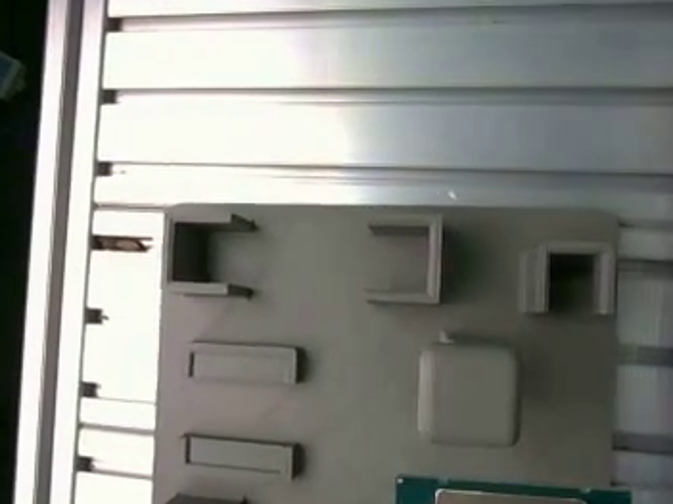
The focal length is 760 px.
Question: Estimate how far the grey fixture plate at x=313, y=391 lies from the ribbed metal table at x=409, y=45 in the physical scene.
Answer: 0.174 metres

Question: What's the depth to the surface at x=330, y=501?
Answer: 0.356 metres

Question: What's the depth to the ribbed metal table at x=409, y=45?
Answer: 0.378 metres

Question: The grey fixture plate at x=313, y=391 — depth?
Answer: 0.362 metres

